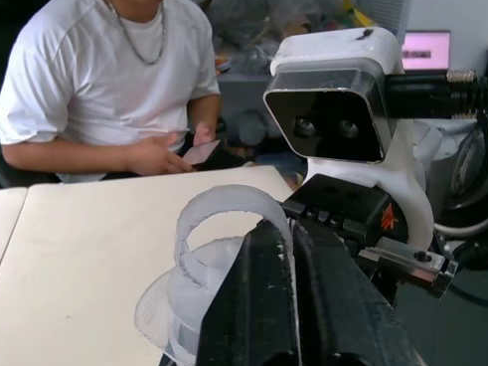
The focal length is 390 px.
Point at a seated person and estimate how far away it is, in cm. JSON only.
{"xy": [108, 75], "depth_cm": 80.8}
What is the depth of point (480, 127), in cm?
22.2
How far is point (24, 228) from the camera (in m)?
0.471
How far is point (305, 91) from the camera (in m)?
0.128
